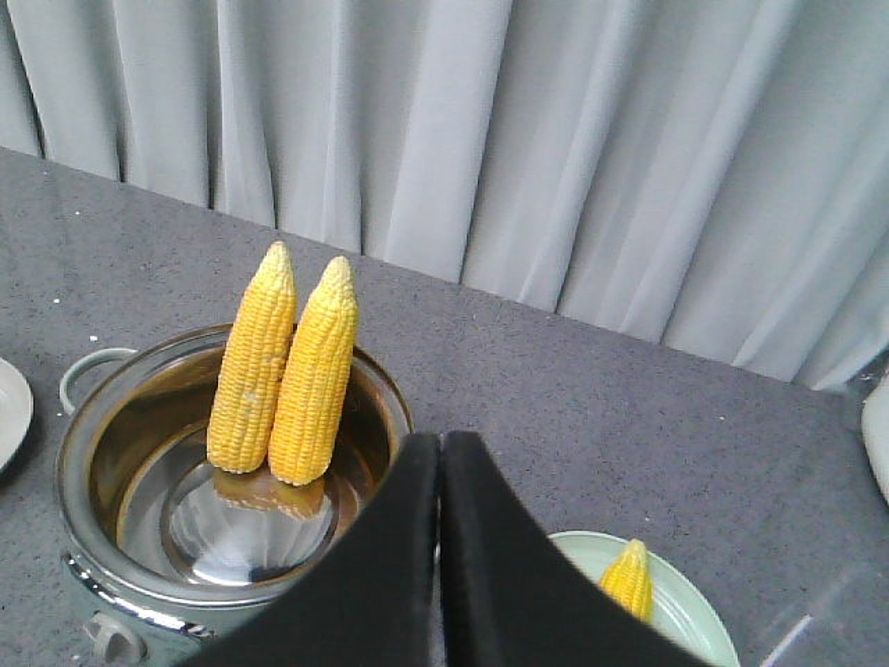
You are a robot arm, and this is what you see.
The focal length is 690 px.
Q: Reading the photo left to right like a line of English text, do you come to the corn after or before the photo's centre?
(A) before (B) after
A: A
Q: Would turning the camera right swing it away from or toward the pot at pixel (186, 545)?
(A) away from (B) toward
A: A
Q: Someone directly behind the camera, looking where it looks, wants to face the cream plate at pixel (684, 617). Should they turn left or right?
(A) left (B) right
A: B
